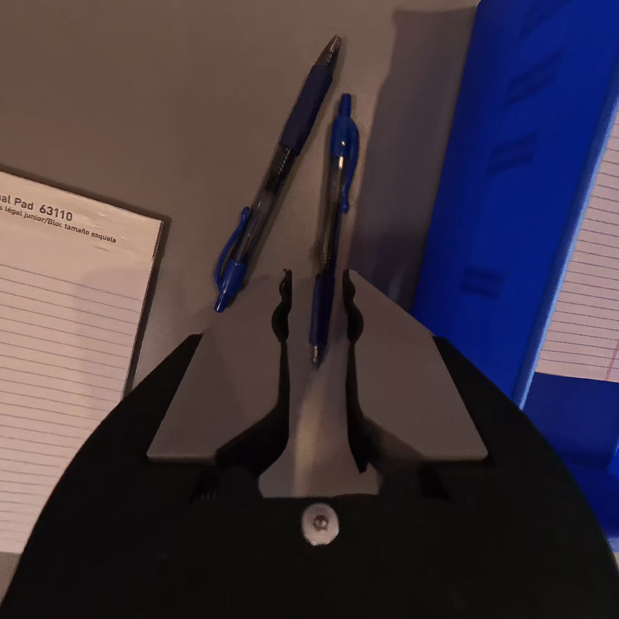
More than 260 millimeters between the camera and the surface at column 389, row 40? no
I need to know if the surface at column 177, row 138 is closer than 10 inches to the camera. yes
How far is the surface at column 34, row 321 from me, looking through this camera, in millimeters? Around 164 millimeters.
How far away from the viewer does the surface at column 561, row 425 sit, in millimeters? The surface at column 561, row 425 sits about 223 millimeters away.
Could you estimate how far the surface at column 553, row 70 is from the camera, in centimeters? About 9.5 centimeters from the camera.
